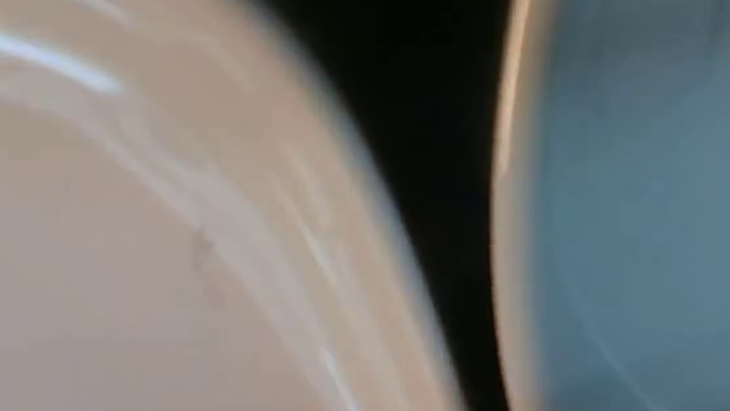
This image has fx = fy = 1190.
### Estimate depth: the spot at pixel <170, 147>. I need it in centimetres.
13.1 cm

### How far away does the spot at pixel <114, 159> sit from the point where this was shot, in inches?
5.2 in

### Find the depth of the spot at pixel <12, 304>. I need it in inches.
5.6 in

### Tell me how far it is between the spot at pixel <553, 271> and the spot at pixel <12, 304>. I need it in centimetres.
6.0 cm

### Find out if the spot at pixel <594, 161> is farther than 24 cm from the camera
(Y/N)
N

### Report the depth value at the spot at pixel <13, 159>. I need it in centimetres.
13.3 cm

